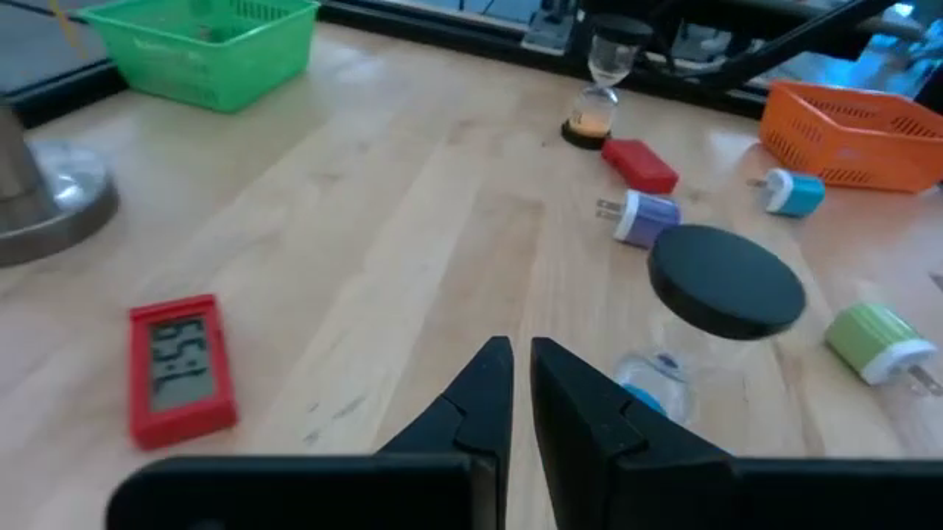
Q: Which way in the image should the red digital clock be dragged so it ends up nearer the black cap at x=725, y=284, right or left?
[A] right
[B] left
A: A
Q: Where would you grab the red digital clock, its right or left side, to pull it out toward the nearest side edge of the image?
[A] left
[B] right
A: A
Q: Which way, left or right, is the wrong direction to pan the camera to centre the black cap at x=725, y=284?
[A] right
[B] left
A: B
